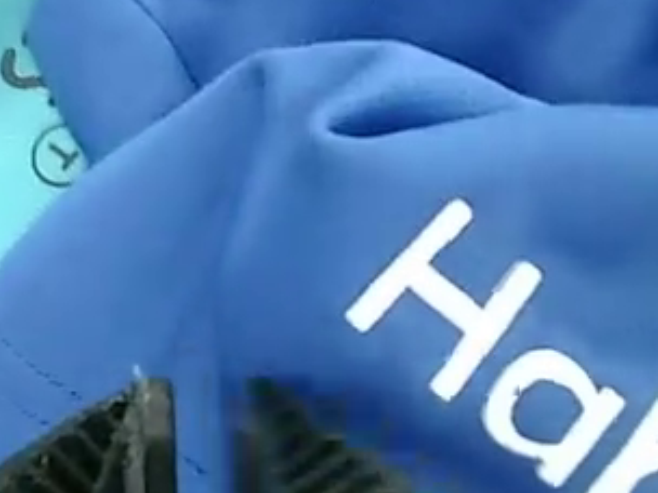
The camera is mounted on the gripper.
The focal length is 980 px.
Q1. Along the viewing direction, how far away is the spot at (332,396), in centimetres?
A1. 13.1 centimetres

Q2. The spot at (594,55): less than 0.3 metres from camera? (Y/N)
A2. Y

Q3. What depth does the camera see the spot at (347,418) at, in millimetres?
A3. 131 millimetres

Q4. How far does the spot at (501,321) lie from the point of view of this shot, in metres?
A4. 0.128 metres

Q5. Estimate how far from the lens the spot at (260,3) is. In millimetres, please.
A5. 159 millimetres

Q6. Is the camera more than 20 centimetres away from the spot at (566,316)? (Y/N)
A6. N

